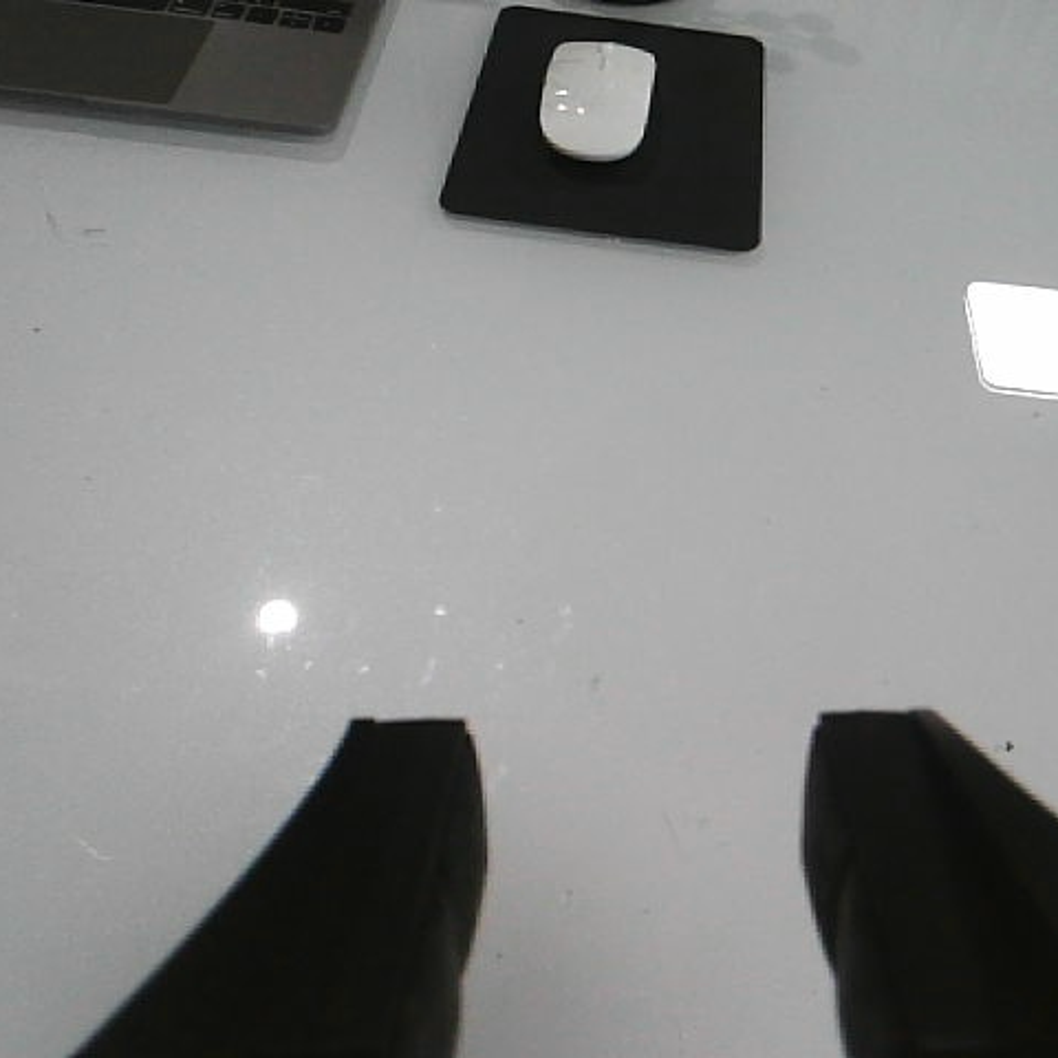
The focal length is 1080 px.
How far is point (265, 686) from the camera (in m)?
0.38
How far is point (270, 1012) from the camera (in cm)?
7.2
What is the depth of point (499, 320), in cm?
50.1
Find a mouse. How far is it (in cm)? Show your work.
Location: (598, 82)
Endpoints: (543, 92), (648, 109)
Size in the image = √((648 - 543)² + (109 - 92)²) = 106 px
Actual size ≈ 5.6 cm
Distance from the camera = focal length · actual size / size in the image = 1080 · 5.6 / 106 = 57.1 cm
